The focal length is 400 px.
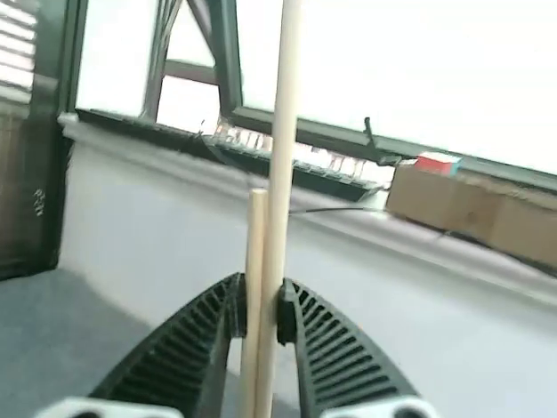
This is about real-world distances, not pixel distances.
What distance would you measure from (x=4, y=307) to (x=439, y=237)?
0.581 m

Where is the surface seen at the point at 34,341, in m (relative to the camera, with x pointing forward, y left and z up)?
(0.517, 0.310, -0.169)

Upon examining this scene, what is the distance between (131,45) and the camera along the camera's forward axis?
0.685 metres

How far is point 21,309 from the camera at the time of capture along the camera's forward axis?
0.577 meters

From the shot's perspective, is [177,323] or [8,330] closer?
[177,323]

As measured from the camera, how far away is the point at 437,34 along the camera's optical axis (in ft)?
2.264

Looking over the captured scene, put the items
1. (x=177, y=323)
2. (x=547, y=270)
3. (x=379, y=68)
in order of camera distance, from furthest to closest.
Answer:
(x=379, y=68), (x=547, y=270), (x=177, y=323)

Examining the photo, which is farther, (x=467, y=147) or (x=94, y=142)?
(x=467, y=147)

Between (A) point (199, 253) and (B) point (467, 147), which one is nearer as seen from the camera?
(A) point (199, 253)

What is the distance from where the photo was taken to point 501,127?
0.673 m

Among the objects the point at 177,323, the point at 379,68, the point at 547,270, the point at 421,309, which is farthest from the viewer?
the point at 379,68

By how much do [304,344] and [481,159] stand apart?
0.699m

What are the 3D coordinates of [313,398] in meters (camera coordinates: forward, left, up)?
(0.080, -0.007, -0.038)

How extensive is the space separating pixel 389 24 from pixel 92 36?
1.651 ft

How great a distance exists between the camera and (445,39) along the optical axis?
2.249ft

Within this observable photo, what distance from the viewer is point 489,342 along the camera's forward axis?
379mm

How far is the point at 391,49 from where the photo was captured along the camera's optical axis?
736 mm

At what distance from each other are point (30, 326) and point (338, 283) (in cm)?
41.5

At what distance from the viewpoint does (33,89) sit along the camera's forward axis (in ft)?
1.953

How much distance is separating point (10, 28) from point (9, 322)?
0.398m

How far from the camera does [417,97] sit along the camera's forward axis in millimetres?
732

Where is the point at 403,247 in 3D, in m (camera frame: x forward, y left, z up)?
(0.387, -0.121, -0.038)

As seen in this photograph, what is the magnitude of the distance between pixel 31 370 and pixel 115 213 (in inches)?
9.44
